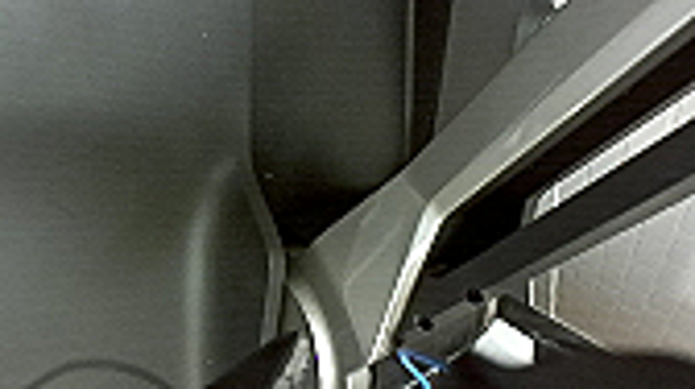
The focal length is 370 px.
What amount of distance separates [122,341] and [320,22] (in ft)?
0.827

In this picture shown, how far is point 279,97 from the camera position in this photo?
10.60 inches

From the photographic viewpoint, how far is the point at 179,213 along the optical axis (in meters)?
0.211

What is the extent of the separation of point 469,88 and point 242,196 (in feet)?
0.847

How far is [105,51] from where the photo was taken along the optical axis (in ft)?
0.559

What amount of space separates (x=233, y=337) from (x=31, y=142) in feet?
0.493

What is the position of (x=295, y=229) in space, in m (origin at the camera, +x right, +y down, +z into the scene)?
(-0.035, 0.019, 0.273)

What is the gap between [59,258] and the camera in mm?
180

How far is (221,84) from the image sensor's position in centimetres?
20.8

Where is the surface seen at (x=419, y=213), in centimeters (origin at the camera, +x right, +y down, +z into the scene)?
(3.8, 0.4, 18.4)

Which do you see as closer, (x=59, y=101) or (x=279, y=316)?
(x=59, y=101)

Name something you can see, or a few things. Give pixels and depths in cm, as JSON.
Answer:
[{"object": "slanted grey bar", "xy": [444, 188], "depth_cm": 17.6}]

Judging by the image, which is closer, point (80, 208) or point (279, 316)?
point (80, 208)

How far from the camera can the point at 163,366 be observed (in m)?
0.228

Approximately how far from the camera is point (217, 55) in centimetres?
20.3

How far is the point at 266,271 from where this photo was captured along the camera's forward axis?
215 millimetres

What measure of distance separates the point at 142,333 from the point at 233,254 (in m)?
0.069
